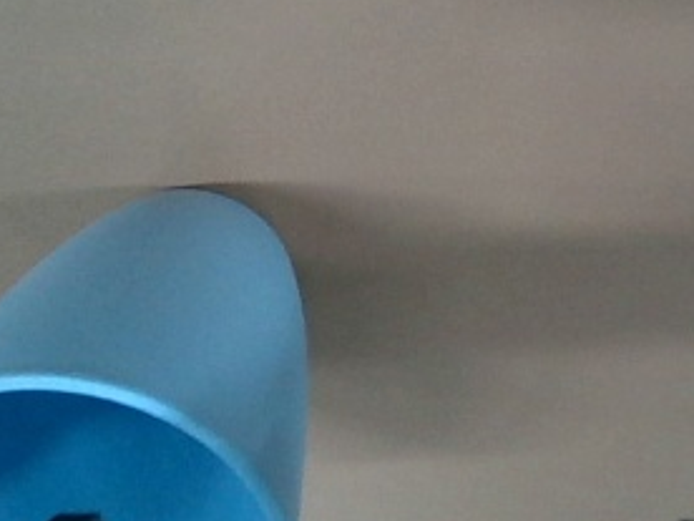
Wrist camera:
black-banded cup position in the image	No black-banded cup in view.
camera depth of point (227, 315)	7.8 inches.
pixel of the cup	(94, 449)
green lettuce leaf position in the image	Not in the image.
